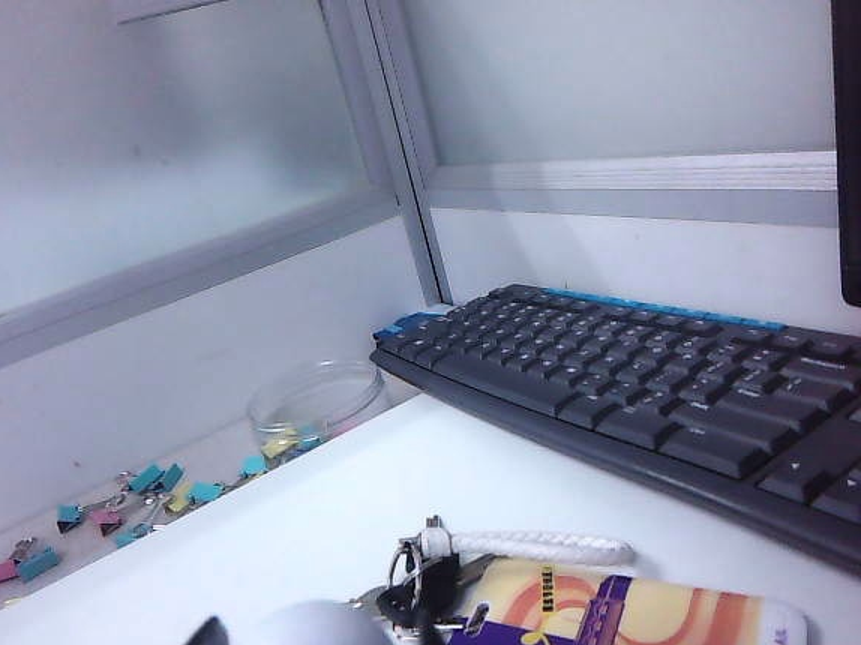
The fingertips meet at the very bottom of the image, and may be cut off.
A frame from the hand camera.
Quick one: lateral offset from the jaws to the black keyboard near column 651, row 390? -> 13.2 cm right.
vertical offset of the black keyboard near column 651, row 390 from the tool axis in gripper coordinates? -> 10.6 cm down.
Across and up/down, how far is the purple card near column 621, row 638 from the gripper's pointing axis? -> 8.5 cm right and 11.9 cm down.
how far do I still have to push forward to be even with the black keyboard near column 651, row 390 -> 21.6 cm.
